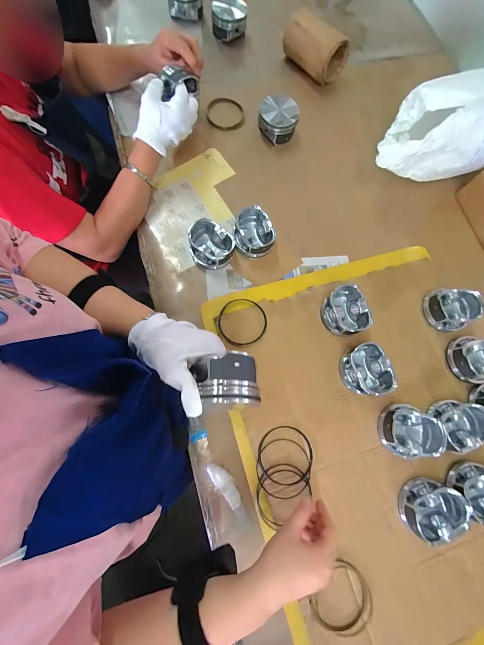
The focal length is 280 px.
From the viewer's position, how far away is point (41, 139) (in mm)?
498

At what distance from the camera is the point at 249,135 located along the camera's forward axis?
24.62 inches

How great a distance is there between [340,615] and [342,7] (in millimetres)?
1396

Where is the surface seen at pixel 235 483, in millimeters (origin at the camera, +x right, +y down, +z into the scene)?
(-10, 261, 445)

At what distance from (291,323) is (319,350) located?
0.071 meters

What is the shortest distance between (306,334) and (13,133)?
59.4 cm

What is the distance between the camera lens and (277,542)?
0.308m

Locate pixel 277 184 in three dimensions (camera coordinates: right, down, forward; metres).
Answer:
(0.087, -0.337, 0.673)

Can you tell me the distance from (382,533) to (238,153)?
0.779 meters

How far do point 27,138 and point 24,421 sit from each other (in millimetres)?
534

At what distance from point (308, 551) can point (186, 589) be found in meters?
0.136

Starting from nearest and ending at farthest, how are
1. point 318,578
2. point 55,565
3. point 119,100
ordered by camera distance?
point 55,565 < point 318,578 < point 119,100

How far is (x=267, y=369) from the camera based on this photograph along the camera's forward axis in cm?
49.0

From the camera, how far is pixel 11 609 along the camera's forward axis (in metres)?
0.155

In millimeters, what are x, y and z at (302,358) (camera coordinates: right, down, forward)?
(111, 65, 506)

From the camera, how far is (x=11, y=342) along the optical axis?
0.191m

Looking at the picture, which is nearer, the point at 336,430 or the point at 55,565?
the point at 55,565

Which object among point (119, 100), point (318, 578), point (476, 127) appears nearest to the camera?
point (318, 578)

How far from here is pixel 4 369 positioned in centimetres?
18.2

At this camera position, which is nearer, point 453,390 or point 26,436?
point 26,436

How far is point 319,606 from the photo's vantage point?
1.319ft

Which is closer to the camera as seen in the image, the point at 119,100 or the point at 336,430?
the point at 336,430

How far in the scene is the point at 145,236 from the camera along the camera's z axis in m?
0.539
